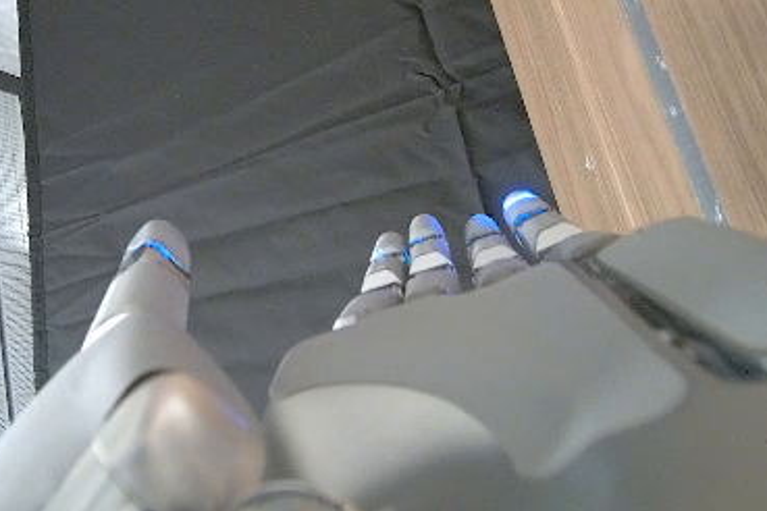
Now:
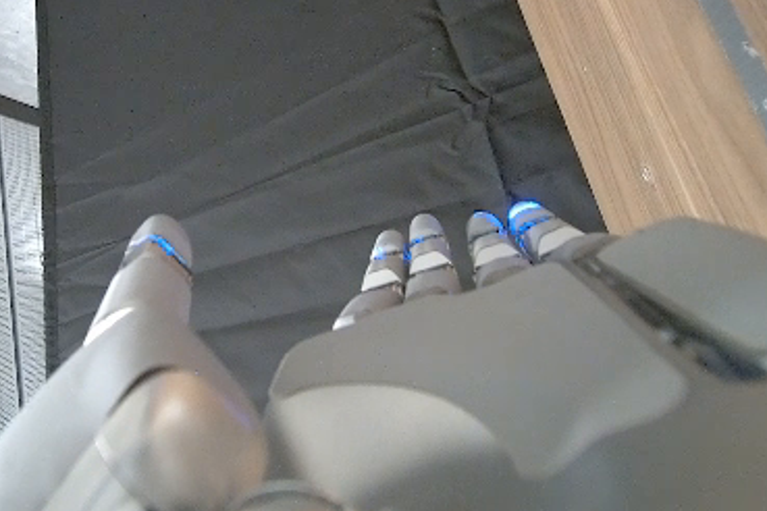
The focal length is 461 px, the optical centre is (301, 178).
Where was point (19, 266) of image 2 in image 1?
[1, 232]
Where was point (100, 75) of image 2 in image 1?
[84, 48]
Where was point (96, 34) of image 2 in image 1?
[79, 6]
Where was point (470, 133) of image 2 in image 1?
[442, 117]
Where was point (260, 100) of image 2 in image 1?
[243, 79]
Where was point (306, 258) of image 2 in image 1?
[286, 232]
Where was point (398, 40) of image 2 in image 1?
[377, 24]
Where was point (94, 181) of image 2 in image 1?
[79, 154]
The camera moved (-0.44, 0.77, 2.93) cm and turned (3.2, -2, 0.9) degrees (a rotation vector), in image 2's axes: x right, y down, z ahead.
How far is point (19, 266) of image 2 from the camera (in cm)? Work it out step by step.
Same point in image 1: (1, 232)
Lens distortion: small
Corrected for the turn = (1, 232) rotated by (-3.2, 2, -0.9) degrees = (22, 261)
Disparity in y = 261 - 266 = -5 px, too small to triangulate
Depth by eye ≈ 161.7 cm
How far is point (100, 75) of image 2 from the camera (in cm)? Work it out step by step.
Same point in image 1: (84, 48)
Lens distortion: small, but non-square pixels can throw off triangulation
Depth by eye ≈ 88.9 cm
